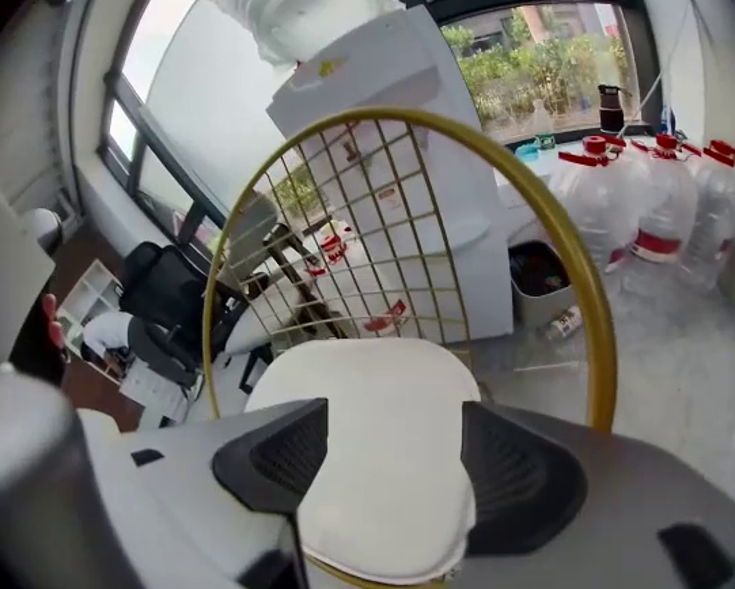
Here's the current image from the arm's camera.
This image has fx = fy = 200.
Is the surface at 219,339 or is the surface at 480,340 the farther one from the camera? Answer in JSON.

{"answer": "surface at 219,339"}

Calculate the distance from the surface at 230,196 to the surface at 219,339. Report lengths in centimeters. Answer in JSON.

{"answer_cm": 103.7}

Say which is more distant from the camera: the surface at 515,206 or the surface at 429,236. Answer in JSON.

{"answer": "surface at 515,206"}

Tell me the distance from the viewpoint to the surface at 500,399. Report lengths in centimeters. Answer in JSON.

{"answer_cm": 48.3}

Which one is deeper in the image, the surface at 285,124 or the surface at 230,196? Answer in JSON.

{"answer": "surface at 230,196"}

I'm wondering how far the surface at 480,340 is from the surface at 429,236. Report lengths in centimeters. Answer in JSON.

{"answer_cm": 42.8}

